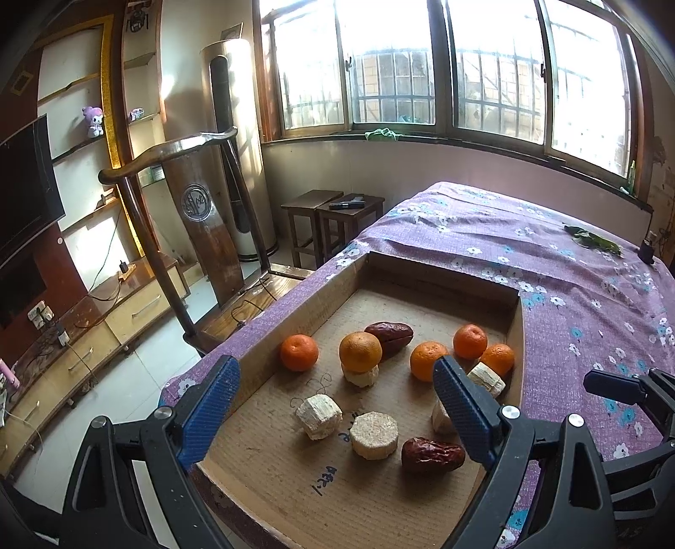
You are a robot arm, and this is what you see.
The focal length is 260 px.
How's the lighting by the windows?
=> Very bright, with the panes overexposed.
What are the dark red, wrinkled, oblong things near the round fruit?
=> They look like large dried red dates.
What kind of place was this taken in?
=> It's a lived-in room in a home, with a TV, shelves and a wide window.
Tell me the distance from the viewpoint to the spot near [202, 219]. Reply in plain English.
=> The spot near [202, 219] sits about 63.7 cm away.
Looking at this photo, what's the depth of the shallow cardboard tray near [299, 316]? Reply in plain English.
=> Close to 24.8 cm.
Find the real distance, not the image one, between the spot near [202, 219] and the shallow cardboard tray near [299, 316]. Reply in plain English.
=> Roughly 55.7 cm.
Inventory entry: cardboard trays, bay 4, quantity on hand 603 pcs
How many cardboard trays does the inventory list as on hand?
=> The inventory lists 603 pcs on hand.
